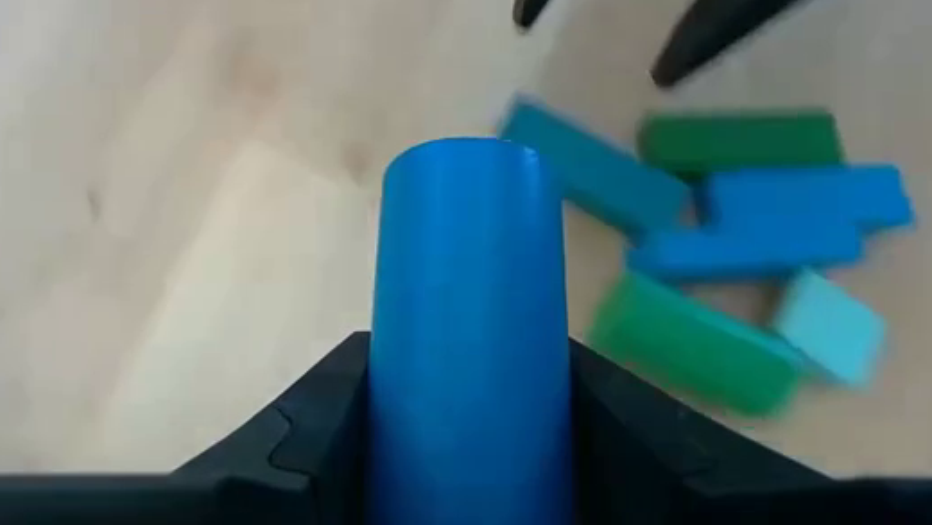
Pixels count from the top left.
Query: Sliding the green bar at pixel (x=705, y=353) straight sideways in the image until it meets the blue cylinder at pixel (x=470, y=518), which direction would it travel: left or right?
Result: left
Query: A gripper heading camera-right to come level with the green bar halts here. Which error is this, overshot or stopped short?
Result: stopped short
Query: Suppose the lens is sharp at the distance of the blue cylinder at pixel (x=470, y=518). Is the green bar blurry from being behind the focus or in front of the focus?
Result: behind the focus
Query: Which of the green bar or the blue cylinder at pixel (x=470, y=518) could the wrist camera touch with a shorter straight move?
Result: the blue cylinder
